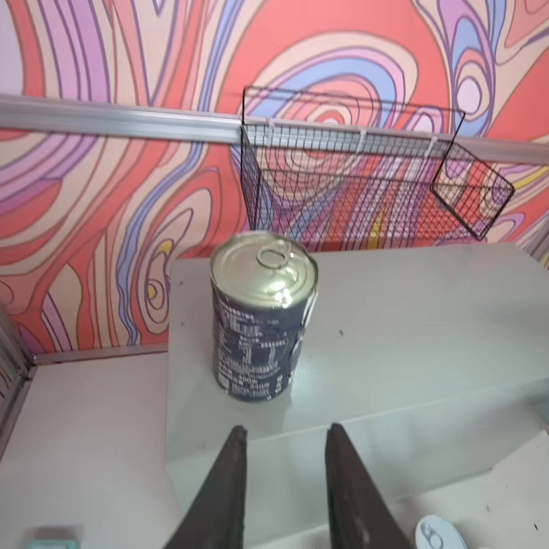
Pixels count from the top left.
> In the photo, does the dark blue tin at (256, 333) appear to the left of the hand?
Yes.
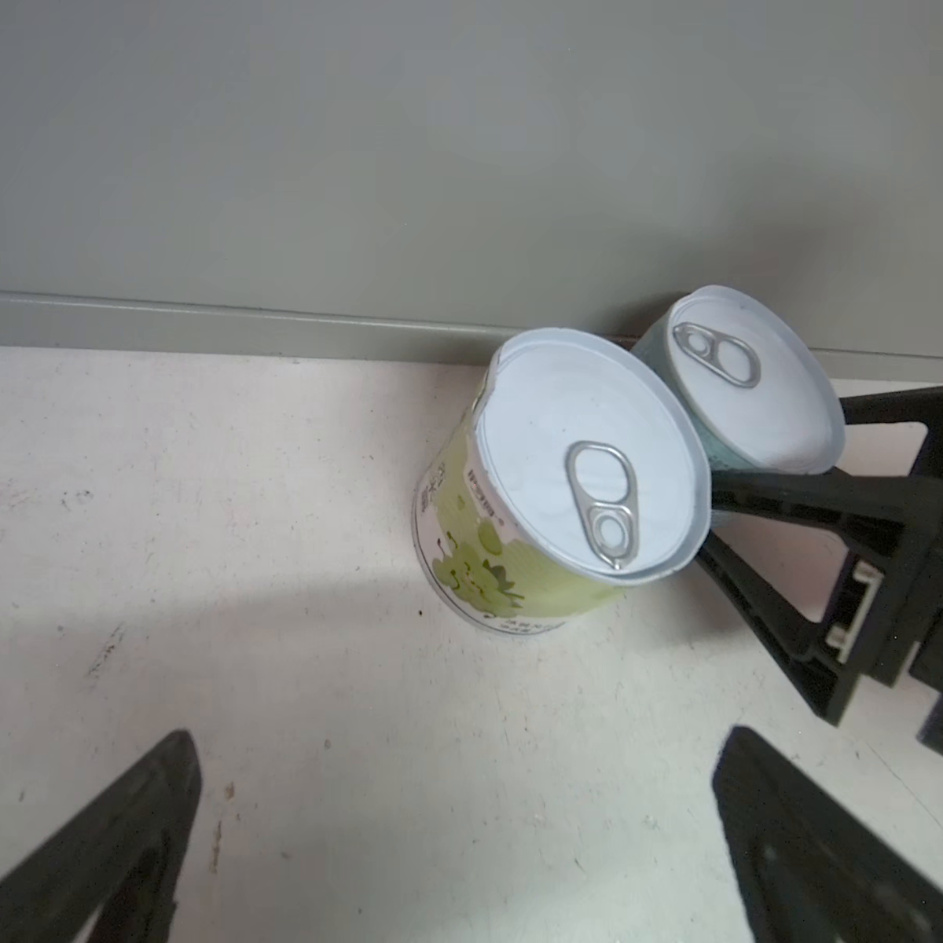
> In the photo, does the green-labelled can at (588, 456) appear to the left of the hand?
No.
